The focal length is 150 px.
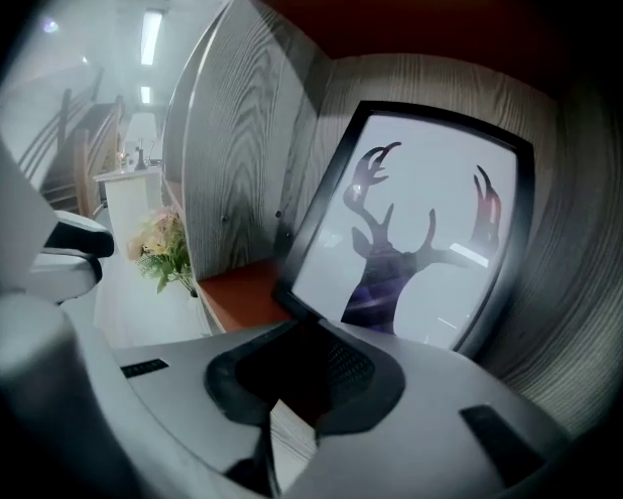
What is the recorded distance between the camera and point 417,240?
0.283ft

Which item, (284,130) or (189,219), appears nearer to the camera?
(189,219)

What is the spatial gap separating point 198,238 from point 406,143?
185 mm

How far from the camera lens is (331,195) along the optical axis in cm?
12.7

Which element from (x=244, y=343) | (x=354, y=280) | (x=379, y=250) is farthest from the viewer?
(x=354, y=280)

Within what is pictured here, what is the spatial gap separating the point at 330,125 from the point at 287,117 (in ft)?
0.161

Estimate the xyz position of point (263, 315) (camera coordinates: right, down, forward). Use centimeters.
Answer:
(-4.1, 5.6, 12.2)

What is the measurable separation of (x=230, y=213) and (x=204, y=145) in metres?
0.062

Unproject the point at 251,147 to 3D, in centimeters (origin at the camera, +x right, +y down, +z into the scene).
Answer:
(-5.4, -9.1, 11.5)

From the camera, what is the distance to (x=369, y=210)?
0.103 meters

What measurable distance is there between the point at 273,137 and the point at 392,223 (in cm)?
13.3

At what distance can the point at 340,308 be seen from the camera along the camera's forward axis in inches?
4.55

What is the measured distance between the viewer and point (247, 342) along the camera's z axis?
6.8 centimetres

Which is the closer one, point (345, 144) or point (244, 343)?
point (244, 343)

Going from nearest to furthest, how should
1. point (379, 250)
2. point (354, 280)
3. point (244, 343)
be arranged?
1. point (244, 343)
2. point (379, 250)
3. point (354, 280)

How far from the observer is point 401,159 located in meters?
0.091

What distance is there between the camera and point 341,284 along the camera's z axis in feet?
0.398

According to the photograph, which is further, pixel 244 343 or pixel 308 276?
pixel 308 276

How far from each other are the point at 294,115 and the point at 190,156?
0.368ft

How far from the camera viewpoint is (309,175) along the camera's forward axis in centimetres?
17.5

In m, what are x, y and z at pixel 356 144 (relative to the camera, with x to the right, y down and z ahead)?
(0.037, -0.086, 0.108)

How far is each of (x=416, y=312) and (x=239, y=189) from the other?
0.171 metres

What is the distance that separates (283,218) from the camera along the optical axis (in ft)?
0.620
